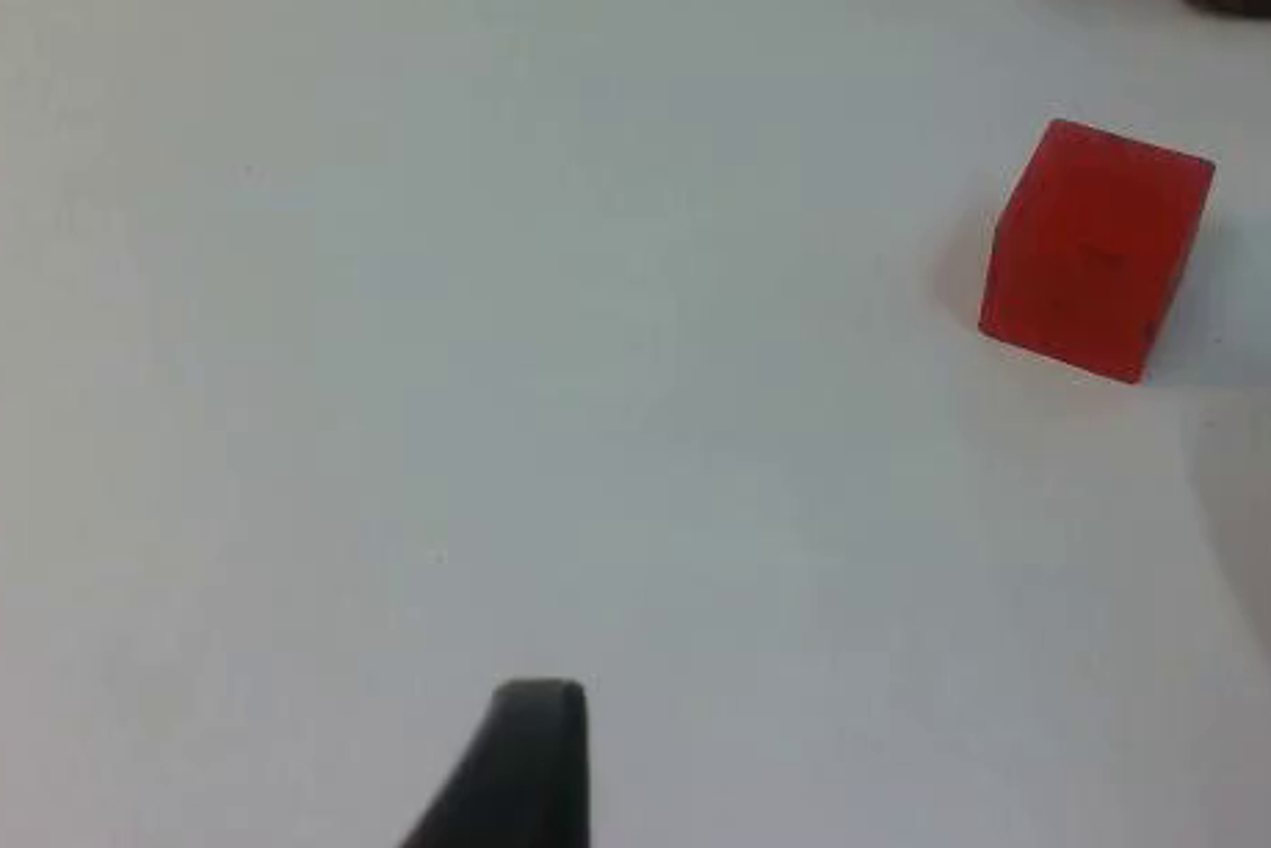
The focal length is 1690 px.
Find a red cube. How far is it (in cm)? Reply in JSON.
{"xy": [1092, 247], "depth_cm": 47.0}
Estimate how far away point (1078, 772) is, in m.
0.421
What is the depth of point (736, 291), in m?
0.528
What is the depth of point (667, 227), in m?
0.547
